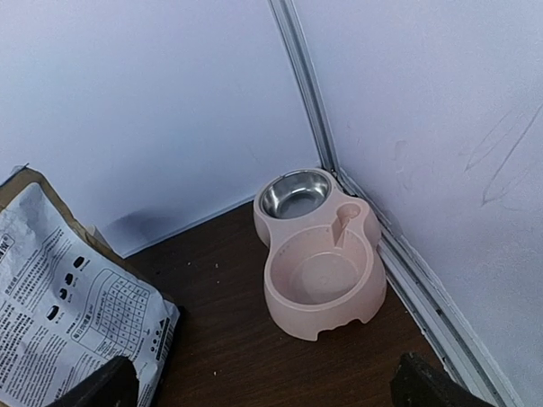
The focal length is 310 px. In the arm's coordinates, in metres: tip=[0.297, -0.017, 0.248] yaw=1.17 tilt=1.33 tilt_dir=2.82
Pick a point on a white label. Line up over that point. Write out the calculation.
White label: pixel (48, 296)
Where the gripper would land: below the image
Error right in the image ≈ -0.245 m
Error up in the image ≈ 0.108 m
Image right, in the arm's axes = (cos(yaw), sin(yaw)) = (cos(1.17), sin(1.17)) = (0.390, 0.921)
Image up, in the arm's axes = (-sin(yaw), cos(yaw)) = (-0.921, 0.390)
Move = error right · image right + error up · image up = -0.245 · (0.390, 0.921) + 0.108 · (-0.921, 0.390) = (-0.195, -0.184) m
Target = tip + move = (0.297, -0.017) + (-0.195, -0.184) = (0.102, -0.201) m
Length of the move = √((-0.195)² + (-0.184)²) = 0.268 m
Lined up to begin with (within 0.02 m)? 0.268 ≥ 0.02, so no
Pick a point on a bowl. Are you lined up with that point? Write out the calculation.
Bowl: pixel (318, 276)
Where the gripper would land: below the image
Error right in the image ≈ 0.002 m
Error up in the image ≈ 0.223 m
Image right, in the arm's axes = (cos(yaw), sin(yaw)) = (cos(1.17), sin(1.17)) = (0.390, 0.921)
Image up, in the arm's axes = (-sin(yaw), cos(yaw)) = (-0.921, 0.390)
Move = error right · image right + error up · image up = 0.002 · (0.390, 0.921) + 0.223 · (-0.921, 0.390) = (-0.205, 0.089) m
Target = tip + move = (0.297, -0.017) + (-0.205, 0.089) = (0.092, 0.072) m
Length of the move = √((-0.205)² + 0.089²) = 0.223 m
Lined up (within 0.02 m)? 0.223 ≥ 0.02, so no
